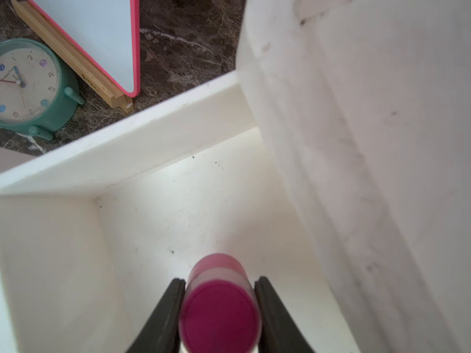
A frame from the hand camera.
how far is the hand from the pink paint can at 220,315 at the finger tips Around 2.3 cm to the pink paint can at 220,315.
